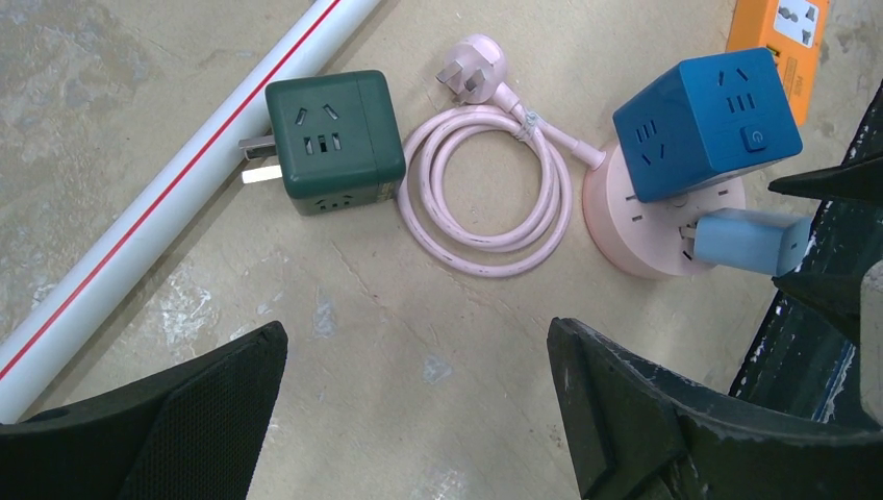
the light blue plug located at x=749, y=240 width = 1.3 inches
